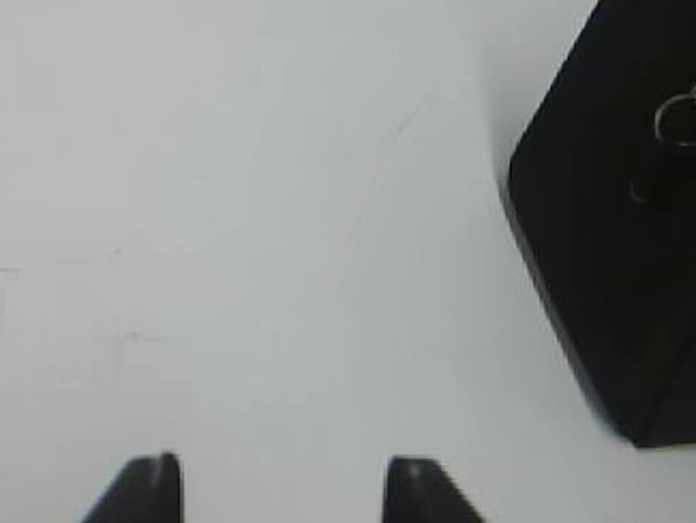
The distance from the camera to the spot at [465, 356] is 44 centimeters.
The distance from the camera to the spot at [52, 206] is 48 centimeters.
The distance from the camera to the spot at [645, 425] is 40 centimeters.
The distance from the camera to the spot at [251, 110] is 53 centimeters.
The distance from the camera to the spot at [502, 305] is 46 centimeters.
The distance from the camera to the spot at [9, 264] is 45 centimeters.
